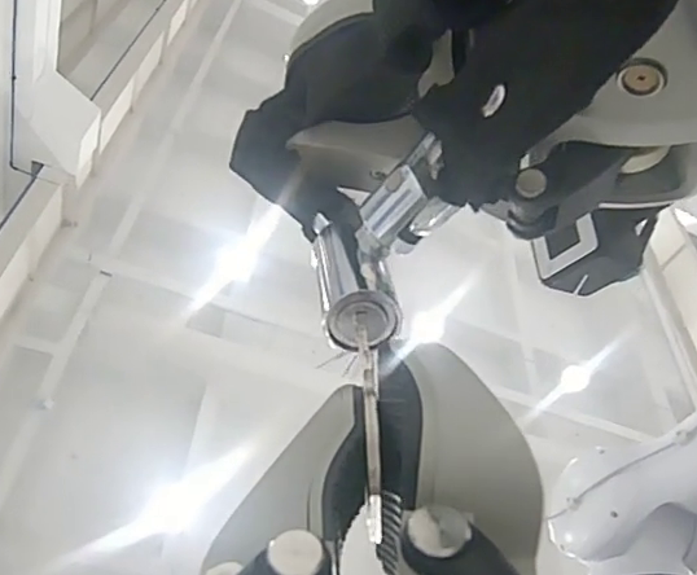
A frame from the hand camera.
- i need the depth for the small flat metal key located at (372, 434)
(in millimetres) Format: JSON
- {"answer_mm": 112}
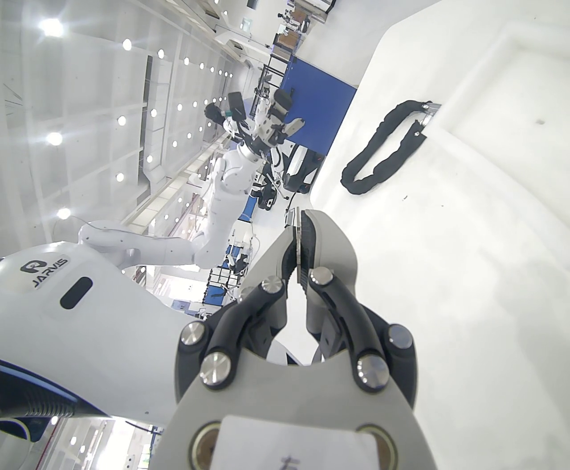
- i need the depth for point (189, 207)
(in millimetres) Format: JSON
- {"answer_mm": 5749}
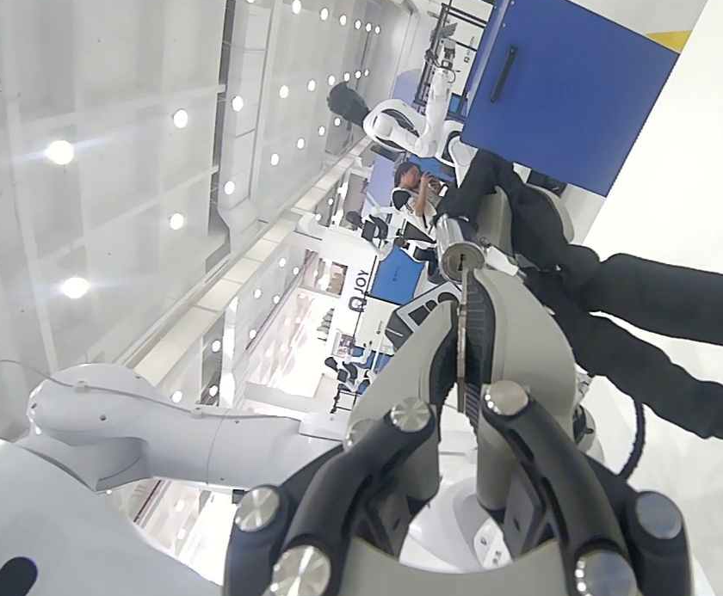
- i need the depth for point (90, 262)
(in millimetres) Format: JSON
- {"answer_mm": 4157}
